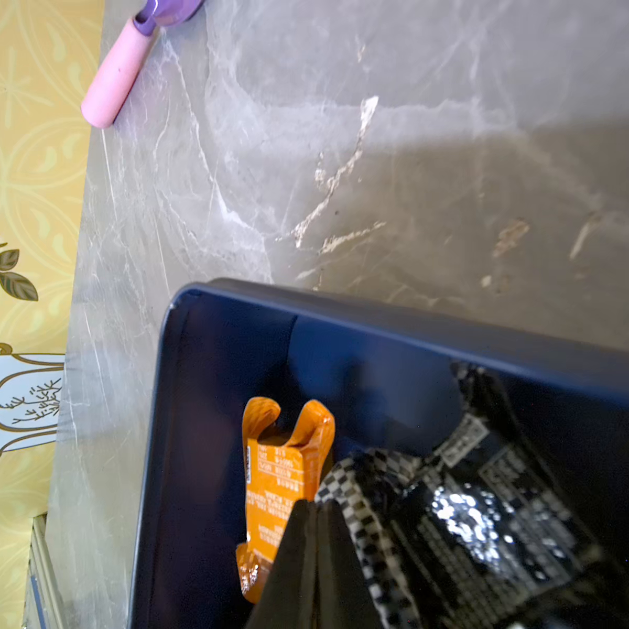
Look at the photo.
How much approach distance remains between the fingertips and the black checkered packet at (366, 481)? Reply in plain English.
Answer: Approximately 5 mm.
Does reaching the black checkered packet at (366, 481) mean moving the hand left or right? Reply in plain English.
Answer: The answer is right.
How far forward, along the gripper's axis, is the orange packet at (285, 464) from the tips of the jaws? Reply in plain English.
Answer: Around 19 mm forward.
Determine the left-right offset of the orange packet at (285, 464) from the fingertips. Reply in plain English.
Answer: About 8 mm to the left.
